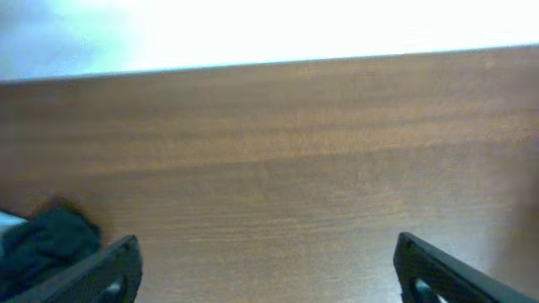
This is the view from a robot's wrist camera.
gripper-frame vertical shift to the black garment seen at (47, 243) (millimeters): down: 179
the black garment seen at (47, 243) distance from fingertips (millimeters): 376
